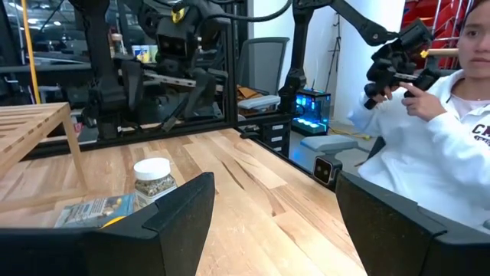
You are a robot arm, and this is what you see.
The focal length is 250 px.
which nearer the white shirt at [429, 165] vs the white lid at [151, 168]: the white lid
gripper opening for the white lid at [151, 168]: 1.7 inches
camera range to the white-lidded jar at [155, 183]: 12.4 inches
